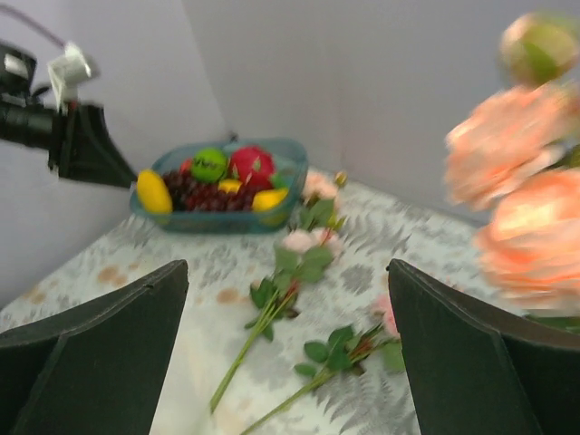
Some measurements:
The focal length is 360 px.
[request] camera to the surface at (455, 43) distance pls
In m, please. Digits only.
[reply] 0.498
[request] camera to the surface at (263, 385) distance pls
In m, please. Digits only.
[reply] 0.509
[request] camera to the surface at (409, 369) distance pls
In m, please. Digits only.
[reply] 0.123
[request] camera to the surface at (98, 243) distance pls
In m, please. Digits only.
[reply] 0.799
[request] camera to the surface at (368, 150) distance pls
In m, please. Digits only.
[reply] 0.736
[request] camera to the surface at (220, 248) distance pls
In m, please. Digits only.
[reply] 0.719
